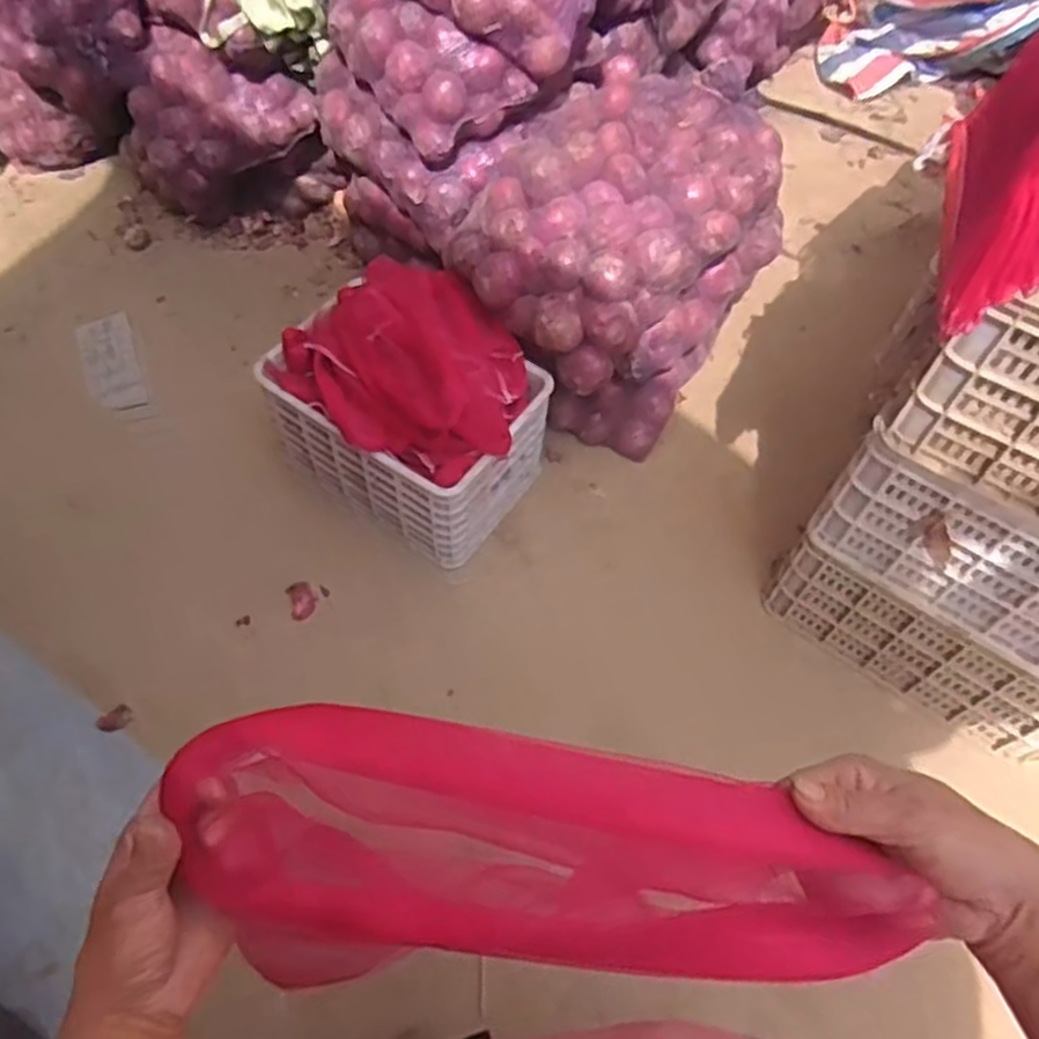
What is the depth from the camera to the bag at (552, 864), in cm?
41.6
